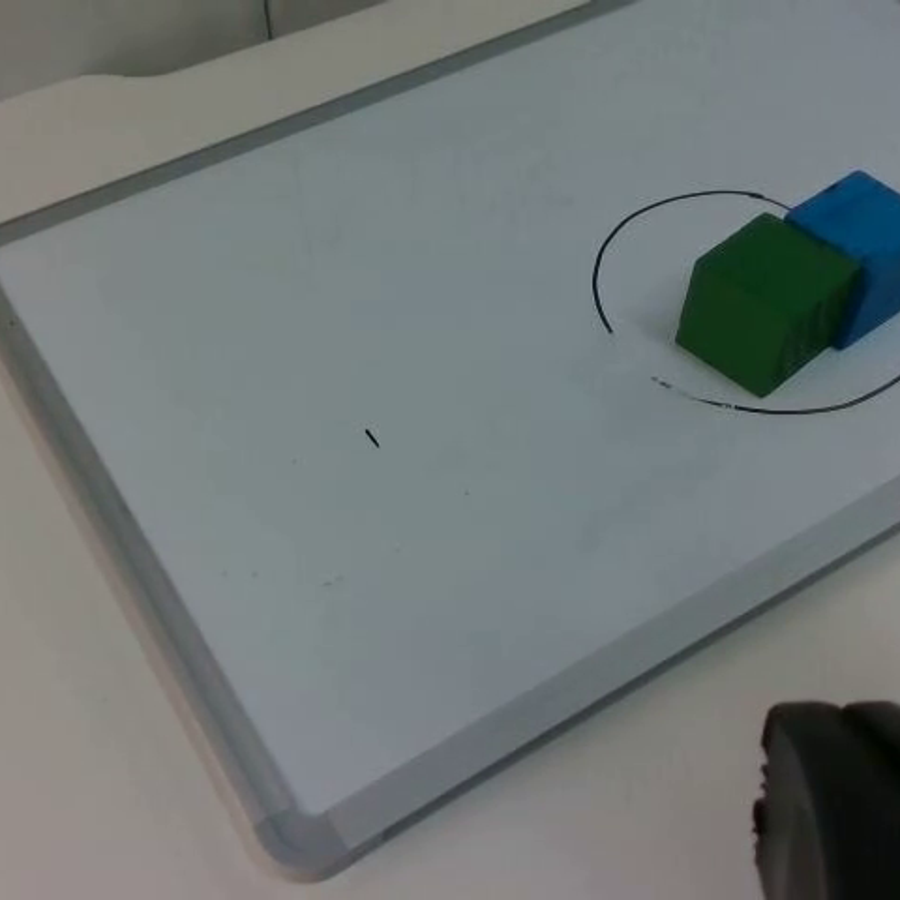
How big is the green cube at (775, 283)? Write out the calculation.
Real span ≈ 6.8 cm
Endpoints: (722, 372), (805, 234)
Apparent span = sqrt((805 - 722)^2 + (372 - 234)^2) = 161 px
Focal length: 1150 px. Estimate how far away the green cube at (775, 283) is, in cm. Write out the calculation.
Distance from the camera = focal length * real span / apparent span = 1150 * 6.8 / 161 = 48.6 cm
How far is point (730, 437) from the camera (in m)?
0.498
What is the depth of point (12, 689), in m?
0.436
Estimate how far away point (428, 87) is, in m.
0.680
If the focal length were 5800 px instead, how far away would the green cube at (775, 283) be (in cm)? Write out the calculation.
Distance from the camera = focal length * real span / apparent span = 5800 * 6.8 / 161 = 245.0 cm
